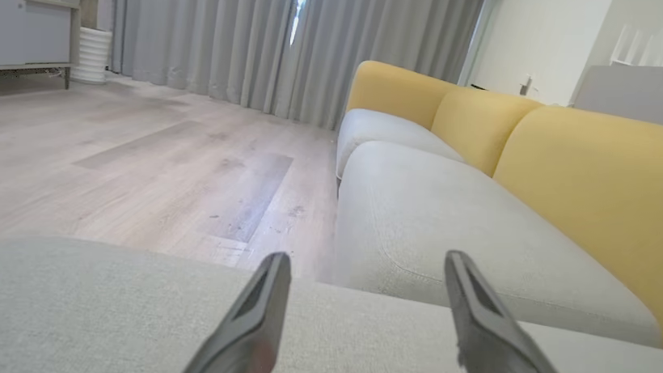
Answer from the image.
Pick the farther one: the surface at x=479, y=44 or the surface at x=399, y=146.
The surface at x=479, y=44

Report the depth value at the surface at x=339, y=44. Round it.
3.6 m

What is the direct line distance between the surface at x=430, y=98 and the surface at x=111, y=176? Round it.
2.0 m

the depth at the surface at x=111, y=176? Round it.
1.5 m

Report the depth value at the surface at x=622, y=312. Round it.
0.6 m

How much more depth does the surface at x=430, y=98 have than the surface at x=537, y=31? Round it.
0.5 m

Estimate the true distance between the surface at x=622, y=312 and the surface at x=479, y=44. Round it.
3.1 m

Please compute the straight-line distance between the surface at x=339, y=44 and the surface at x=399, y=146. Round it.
2.3 m

